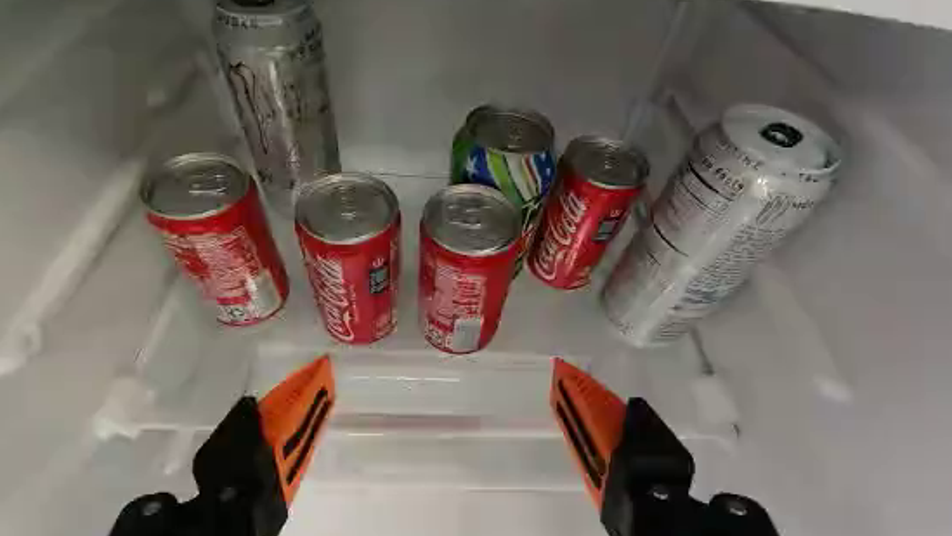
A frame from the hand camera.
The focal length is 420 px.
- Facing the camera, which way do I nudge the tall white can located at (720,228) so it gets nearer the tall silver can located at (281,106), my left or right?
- Right
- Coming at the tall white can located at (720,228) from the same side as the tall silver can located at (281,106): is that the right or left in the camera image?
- Left
